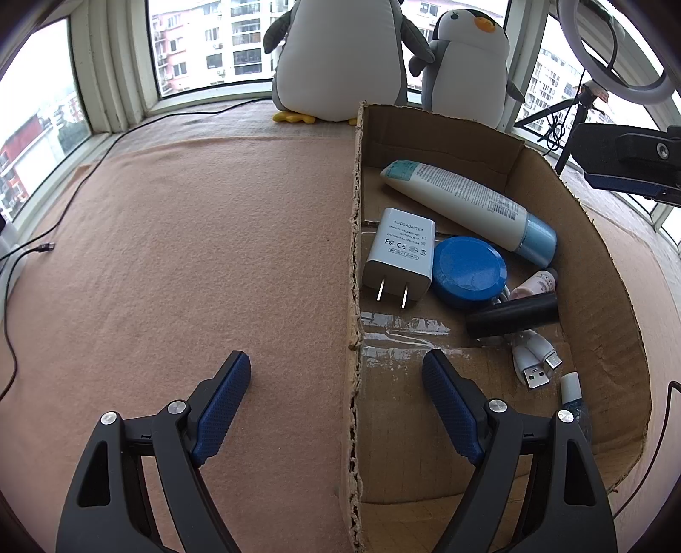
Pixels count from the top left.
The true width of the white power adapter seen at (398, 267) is 0.033 metres.
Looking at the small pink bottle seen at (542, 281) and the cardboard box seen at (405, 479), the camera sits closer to the cardboard box.
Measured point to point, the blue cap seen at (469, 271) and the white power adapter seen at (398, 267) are 0.045 metres apart.
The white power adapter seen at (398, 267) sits 0.125 metres from the camera.
